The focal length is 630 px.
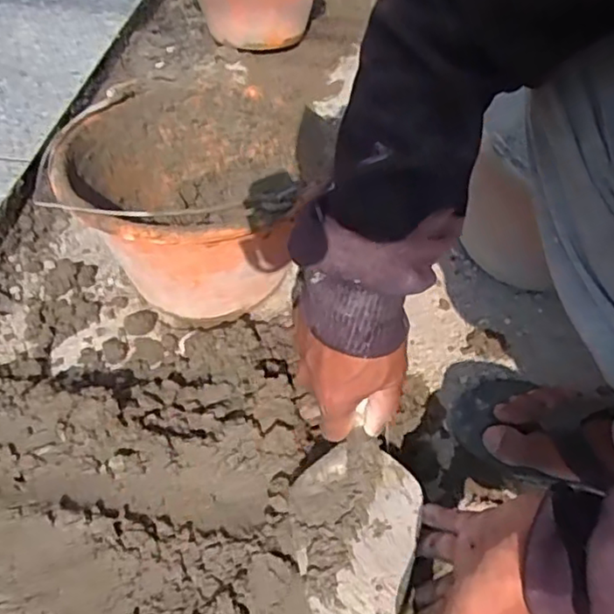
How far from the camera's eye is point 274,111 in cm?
65.5

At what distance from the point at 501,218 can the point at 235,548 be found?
43.1cm

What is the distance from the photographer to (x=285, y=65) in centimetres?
103.9

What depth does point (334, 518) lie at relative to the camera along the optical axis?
1.438 feet

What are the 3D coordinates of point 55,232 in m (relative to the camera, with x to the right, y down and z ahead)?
(-0.281, -0.085, 0.721)

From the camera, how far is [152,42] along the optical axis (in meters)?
1.055

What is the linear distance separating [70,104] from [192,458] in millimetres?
563

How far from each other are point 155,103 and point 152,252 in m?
0.206

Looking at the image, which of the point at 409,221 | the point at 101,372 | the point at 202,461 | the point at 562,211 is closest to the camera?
the point at 409,221

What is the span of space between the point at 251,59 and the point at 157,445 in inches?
29.79

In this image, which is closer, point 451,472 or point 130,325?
point 451,472

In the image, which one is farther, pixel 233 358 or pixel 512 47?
pixel 233 358

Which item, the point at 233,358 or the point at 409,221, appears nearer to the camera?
the point at 409,221

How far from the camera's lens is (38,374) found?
0.569 metres

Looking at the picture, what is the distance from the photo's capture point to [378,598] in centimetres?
41.4

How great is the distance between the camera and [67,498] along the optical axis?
461 mm

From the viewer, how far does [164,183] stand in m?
0.699

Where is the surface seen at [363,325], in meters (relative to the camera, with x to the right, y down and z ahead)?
(0.034, 0.011, 0.369)

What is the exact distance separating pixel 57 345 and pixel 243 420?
0.224m

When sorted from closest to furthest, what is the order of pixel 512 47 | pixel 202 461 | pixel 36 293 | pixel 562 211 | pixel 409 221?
pixel 512 47 → pixel 409 221 → pixel 562 211 → pixel 202 461 → pixel 36 293

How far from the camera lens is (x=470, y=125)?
326mm

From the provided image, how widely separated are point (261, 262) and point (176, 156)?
0.190 metres

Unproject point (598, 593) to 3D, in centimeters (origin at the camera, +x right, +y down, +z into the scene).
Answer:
(13.1, 12.8, 27.9)
